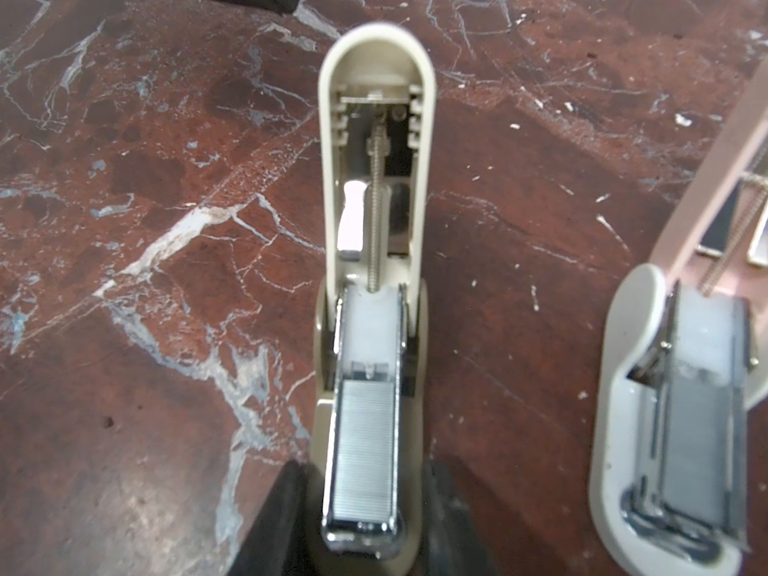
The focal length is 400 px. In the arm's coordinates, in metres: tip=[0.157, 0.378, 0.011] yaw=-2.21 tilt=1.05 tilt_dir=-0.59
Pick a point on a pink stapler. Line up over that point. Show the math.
Pink stapler: at (694, 385)
Going straight down, the gripper lands at: (353, 480)
Error right in the image ≈ 0.079 m
Error up in the image ≈ 0.015 m
Image right, in the arm's axes = (cos(yaw), sin(yaw)) = (cos(-2.21), sin(-2.21)) = (-0.597, -0.803)
Image up, in the arm's axes = (-sin(yaw), cos(yaw)) = (0.803, -0.597)
Move = error right × image right + error up × image up = 0.079 × (-0.597, -0.803) + 0.015 × (0.803, -0.597) = (-0.035, -0.072) m
Goal = tip + move = (0.157, 0.378) + (-0.035, -0.072) = (0.122, 0.306) m
Length of the move = √((-0.035)² + (-0.072)²) = 0.080 m
Lined up to begin with (within 0.02 m)? 0.080 ≥ 0.02, so no
